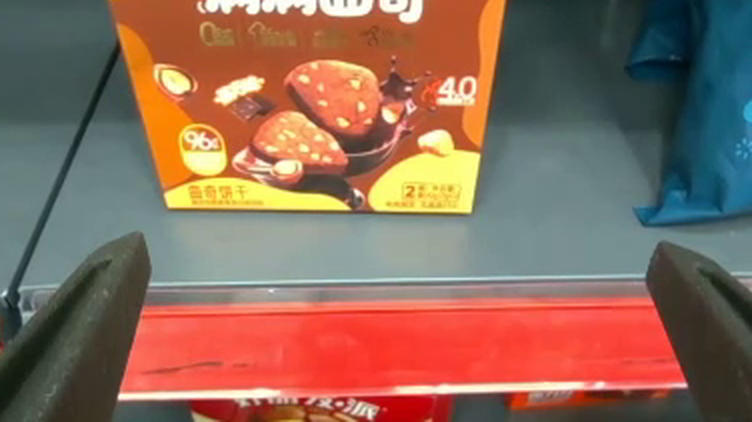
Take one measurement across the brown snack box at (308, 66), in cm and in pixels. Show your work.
Real size ≈ 13.1 cm
Opposite edges: (129, 66), (495, 66)
Apparent size = 495 − 129 = 366 px
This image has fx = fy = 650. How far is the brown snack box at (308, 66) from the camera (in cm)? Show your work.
Depth = focal length × real size ÷ apparent size = 650 × 13.1 ÷ 366 = 23.3 cm
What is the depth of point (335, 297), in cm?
26.0
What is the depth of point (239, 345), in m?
0.26
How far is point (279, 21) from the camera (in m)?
0.22
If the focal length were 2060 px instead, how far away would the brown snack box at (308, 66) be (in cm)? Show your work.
Depth = focal length × real size ÷ apparent size = 2060 × 13.1 ÷ 366 = 73.7 cm
